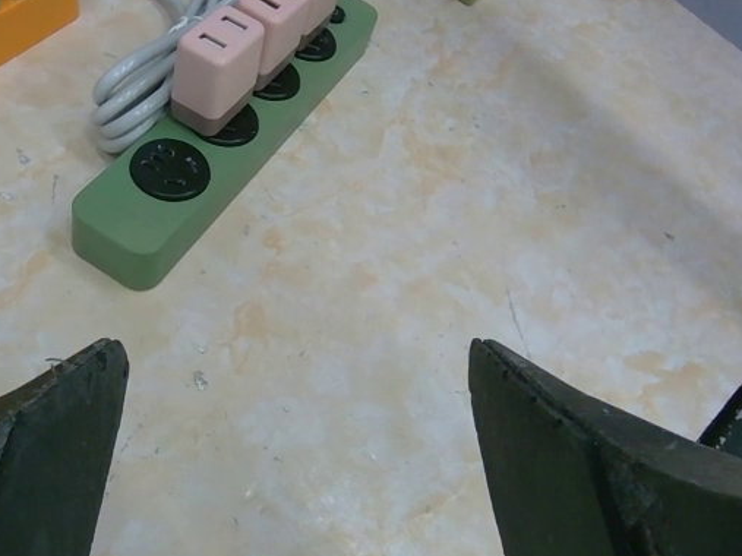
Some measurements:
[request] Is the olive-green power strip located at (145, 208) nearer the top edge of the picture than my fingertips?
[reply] Yes.
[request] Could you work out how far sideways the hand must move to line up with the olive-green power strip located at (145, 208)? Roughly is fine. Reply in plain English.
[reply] The side-to-side move that centers the gripper on the olive-green power strip located at (145, 208) is 7 centimeters left.
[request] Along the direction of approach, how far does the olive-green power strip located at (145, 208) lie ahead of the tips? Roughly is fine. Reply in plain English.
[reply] Measured along the approach axis, the fingertips are short of the olive-green power strip located at (145, 208) by 12 centimeters.
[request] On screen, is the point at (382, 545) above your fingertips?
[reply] No.
